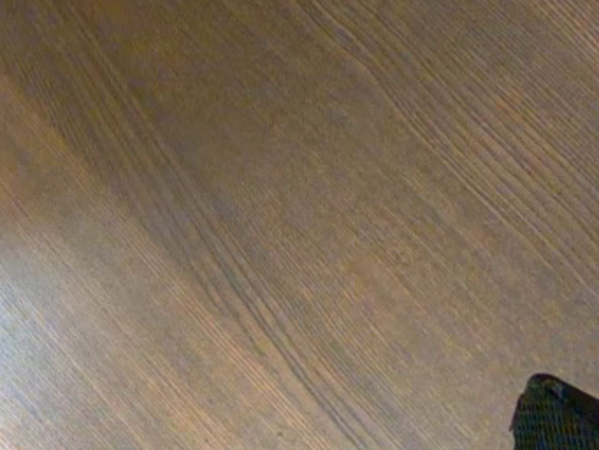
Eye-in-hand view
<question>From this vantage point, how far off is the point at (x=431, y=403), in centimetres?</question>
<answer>36.9 cm</answer>
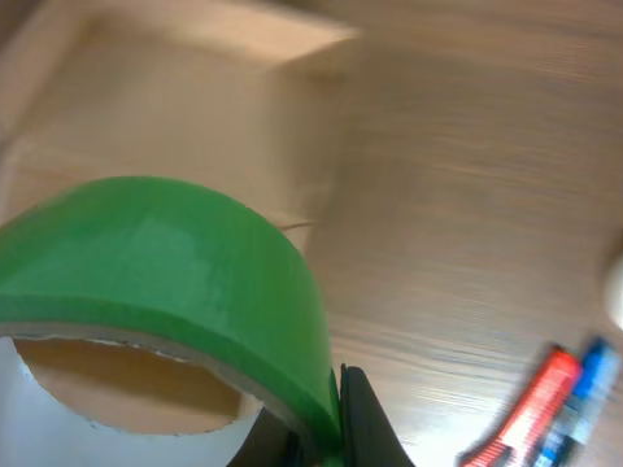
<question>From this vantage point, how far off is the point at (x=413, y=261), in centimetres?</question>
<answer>36.6 cm</answer>
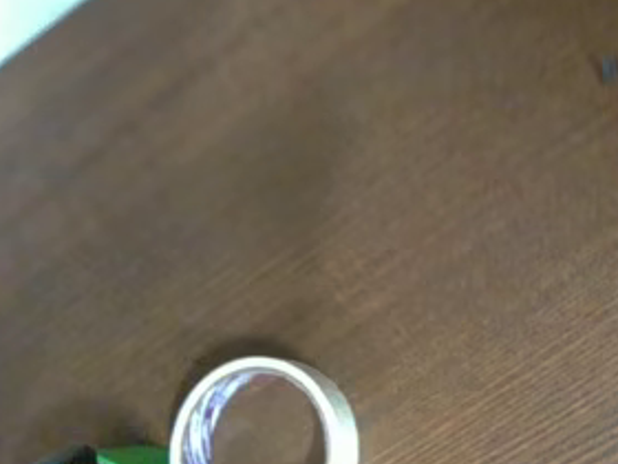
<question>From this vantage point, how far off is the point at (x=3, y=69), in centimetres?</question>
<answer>52.1 cm</answer>
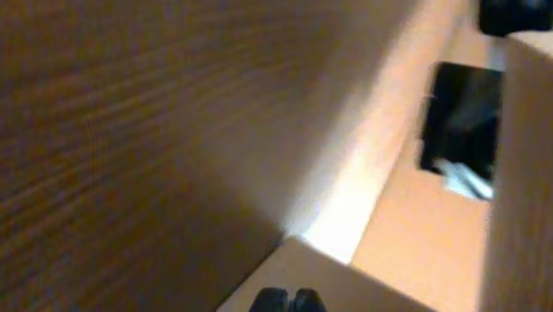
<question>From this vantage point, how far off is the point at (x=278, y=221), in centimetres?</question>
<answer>24.6 cm</answer>
